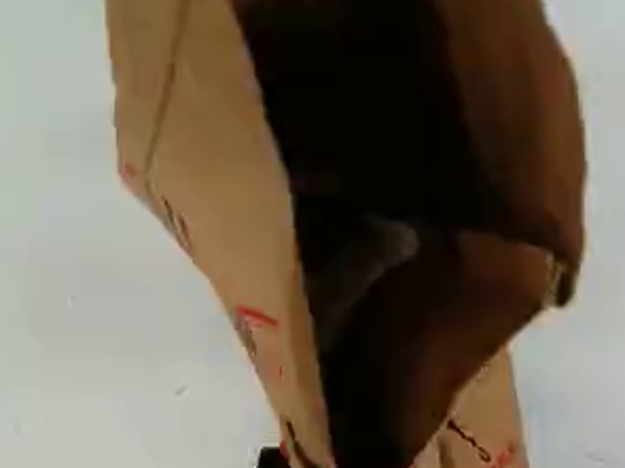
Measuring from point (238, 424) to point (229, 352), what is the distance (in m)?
0.07

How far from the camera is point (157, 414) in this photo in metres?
0.44

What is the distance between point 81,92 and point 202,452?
0.31 metres

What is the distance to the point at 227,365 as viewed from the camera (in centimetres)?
42.6

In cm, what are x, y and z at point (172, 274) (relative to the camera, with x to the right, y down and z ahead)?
(-11.5, 3.5, 42.2)

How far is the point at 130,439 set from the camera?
1.443 ft

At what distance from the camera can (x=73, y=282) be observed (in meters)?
0.43

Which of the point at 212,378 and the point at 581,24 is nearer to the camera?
the point at 581,24

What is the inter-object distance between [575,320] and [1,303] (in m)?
0.48

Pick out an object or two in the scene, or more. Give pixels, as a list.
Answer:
- bag (200, 130)

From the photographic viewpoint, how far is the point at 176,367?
0.43 meters

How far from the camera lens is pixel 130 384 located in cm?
43.5

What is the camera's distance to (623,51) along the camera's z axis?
38.1 centimetres

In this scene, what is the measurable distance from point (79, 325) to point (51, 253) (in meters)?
0.06

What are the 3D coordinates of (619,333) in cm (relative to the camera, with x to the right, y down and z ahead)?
(25.3, 8.1, 39.9)

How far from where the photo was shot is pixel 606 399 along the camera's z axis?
405 mm
